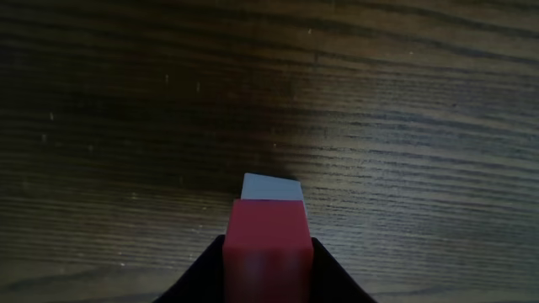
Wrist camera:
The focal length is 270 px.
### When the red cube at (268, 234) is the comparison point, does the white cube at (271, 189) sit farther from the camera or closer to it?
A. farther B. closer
A. farther

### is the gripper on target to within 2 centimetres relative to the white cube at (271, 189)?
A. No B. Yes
B. Yes

